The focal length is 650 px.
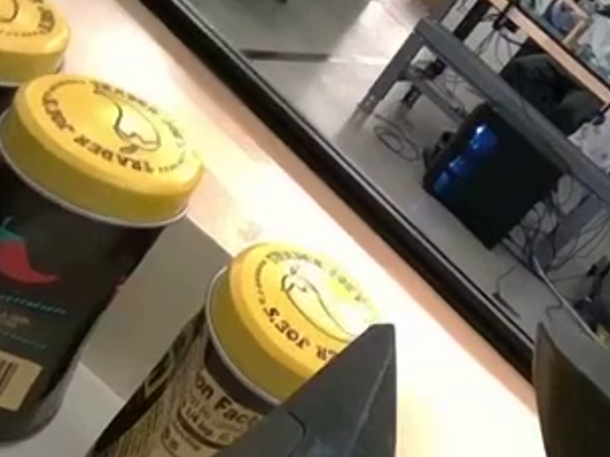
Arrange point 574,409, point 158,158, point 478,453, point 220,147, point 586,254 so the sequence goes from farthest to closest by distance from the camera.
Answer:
point 586,254, point 220,147, point 478,453, point 158,158, point 574,409

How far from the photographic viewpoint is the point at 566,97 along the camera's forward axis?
3084 mm

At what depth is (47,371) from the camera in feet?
0.665

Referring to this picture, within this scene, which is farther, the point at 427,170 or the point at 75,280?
the point at 427,170

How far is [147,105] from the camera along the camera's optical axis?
0.199m

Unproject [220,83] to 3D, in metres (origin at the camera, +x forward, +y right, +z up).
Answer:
(0.538, -0.064, 0.115)

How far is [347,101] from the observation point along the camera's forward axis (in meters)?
3.184

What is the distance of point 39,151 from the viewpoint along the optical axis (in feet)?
0.545

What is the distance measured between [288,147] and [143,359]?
0.960ft

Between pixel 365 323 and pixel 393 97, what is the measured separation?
3479 mm

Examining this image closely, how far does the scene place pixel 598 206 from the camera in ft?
10.279

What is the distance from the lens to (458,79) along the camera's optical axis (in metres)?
3.413

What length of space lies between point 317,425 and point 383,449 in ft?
0.054

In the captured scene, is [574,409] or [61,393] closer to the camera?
[574,409]

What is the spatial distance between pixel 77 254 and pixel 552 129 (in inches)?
121.43

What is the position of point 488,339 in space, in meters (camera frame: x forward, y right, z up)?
(0.447, 0.129, -0.078)

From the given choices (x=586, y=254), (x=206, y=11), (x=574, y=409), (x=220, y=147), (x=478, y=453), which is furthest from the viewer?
(x=586, y=254)

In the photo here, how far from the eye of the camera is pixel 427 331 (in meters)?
0.413

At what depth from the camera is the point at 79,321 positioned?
0.631ft

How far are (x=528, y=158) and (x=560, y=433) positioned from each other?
3087 millimetres

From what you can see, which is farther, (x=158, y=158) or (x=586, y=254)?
(x=586, y=254)

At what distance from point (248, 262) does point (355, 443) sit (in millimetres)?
106

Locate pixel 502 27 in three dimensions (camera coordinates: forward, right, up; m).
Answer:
(3.278, 1.018, 1.041)
